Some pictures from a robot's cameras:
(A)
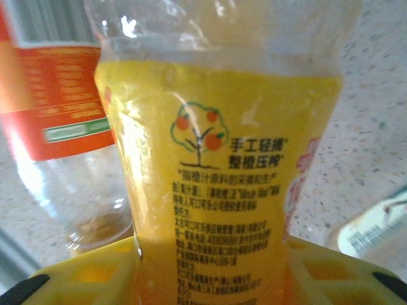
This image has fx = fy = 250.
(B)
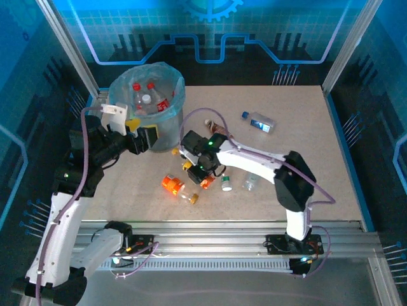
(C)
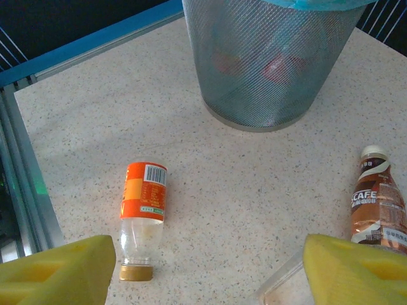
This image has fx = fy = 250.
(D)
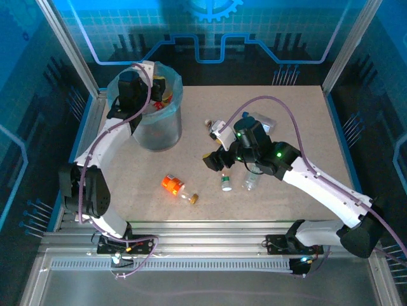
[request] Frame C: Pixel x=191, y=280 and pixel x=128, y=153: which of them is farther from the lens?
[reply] pixel x=128, y=153
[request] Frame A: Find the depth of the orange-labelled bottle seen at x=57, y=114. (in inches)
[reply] 4.4
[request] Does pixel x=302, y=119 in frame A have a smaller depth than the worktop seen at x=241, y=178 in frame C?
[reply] yep
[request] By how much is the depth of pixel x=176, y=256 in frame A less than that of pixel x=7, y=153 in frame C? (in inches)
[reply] 15.1
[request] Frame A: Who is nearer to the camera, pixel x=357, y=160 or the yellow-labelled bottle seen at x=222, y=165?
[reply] yellow-labelled bottle seen at x=222, y=165
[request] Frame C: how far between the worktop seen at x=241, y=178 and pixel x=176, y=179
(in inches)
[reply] 4.1
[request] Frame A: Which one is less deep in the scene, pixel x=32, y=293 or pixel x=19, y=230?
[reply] pixel x=32, y=293
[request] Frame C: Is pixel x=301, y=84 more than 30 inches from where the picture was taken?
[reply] nope
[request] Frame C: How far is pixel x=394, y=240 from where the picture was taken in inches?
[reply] 10.7
